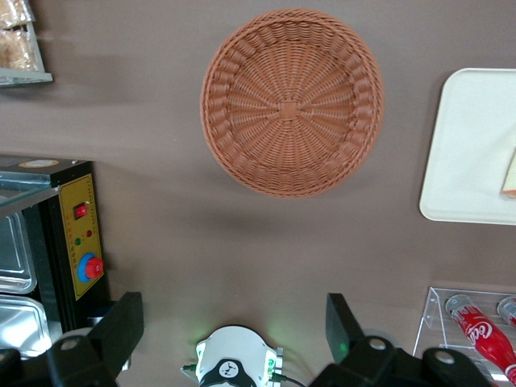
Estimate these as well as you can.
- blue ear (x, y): not in this picture
- empty basket position in the image: (291, 101)
